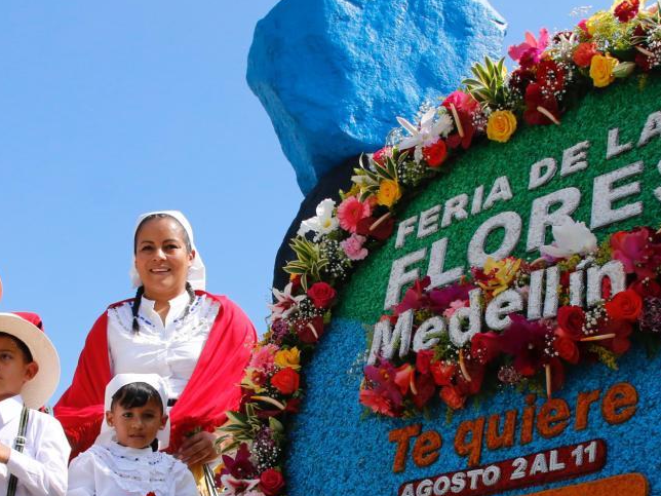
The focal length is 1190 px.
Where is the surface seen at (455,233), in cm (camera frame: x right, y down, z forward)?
(56, -6, 531)

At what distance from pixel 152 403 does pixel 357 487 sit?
3.12 ft

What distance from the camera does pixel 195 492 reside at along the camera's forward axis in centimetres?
513

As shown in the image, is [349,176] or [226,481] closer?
[226,481]

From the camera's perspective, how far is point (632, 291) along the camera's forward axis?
13.3ft

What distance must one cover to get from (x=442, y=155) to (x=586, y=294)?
1416mm

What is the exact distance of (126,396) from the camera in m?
5.09

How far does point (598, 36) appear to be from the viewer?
5039mm

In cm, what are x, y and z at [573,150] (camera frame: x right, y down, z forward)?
(101, -41, 493)

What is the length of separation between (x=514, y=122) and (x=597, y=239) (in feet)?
2.98

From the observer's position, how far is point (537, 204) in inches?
193

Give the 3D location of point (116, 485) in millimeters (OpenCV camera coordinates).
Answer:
(-881, 976, 4933)

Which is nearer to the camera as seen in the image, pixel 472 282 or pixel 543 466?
pixel 543 466

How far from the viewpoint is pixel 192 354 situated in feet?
19.3

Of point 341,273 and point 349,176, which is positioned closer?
point 341,273

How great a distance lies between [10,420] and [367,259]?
5.88 ft

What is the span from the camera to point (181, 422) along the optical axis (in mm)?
5486

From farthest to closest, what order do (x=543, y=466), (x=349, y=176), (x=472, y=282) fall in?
(x=349, y=176), (x=472, y=282), (x=543, y=466)

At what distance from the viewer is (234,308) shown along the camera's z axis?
20.4 feet

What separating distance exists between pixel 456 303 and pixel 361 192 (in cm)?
122

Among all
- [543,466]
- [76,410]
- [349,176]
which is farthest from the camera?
[349,176]

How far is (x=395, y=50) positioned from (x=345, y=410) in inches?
110

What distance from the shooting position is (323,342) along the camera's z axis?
564cm
